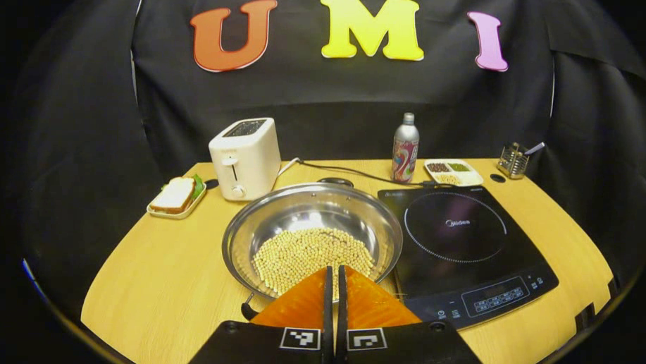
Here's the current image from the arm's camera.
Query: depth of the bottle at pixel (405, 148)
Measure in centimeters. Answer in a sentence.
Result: Relative to the camera, the bottle at pixel (405, 148) sits at a depth of 48.3 centimetres.
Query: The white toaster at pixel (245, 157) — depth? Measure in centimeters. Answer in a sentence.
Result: Seen from the camera, the white toaster at pixel (245, 157) lies at a depth of 43.8 centimetres.
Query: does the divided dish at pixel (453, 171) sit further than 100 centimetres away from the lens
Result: no
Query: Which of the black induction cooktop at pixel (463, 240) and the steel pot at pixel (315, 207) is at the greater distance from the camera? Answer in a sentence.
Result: Comparing the black induction cooktop at pixel (463, 240) with the steel pot at pixel (315, 207), the object at greater depth is the steel pot.
